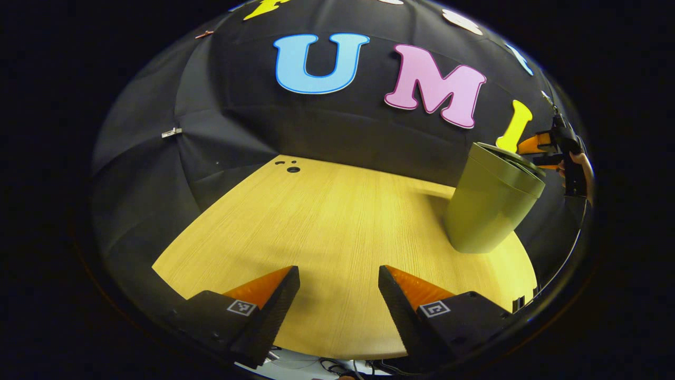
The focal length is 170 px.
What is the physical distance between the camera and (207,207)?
0.635 metres

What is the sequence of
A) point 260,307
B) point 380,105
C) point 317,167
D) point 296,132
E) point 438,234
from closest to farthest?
1. point 260,307
2. point 438,234
3. point 380,105
4. point 296,132
5. point 317,167

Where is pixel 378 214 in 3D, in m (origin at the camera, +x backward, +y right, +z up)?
(-0.481, 0.119, -0.063)

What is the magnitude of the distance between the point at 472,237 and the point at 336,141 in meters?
0.584

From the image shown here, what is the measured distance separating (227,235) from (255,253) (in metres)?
0.095

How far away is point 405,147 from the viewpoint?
1.908ft

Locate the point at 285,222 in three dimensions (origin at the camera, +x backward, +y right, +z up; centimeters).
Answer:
(-40.2, -13.2, -7.8)

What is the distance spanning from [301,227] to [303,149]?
0.418 m

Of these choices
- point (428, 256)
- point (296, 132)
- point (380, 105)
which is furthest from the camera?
point (296, 132)

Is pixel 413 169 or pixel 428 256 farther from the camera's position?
pixel 413 169

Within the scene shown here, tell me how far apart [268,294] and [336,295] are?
0.202 m

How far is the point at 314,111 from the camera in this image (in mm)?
539

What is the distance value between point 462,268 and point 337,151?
0.629 m

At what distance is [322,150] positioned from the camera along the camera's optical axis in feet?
2.185

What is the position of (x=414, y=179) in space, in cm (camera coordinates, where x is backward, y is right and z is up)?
(-72.4, 35.5, 8.4)

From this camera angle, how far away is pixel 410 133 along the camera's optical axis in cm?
53.5

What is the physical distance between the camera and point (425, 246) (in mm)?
375

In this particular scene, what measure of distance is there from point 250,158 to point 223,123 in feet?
0.760

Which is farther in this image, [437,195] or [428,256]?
[437,195]

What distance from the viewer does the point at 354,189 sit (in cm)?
58.6

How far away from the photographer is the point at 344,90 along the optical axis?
46.8cm

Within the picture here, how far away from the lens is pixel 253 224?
378mm
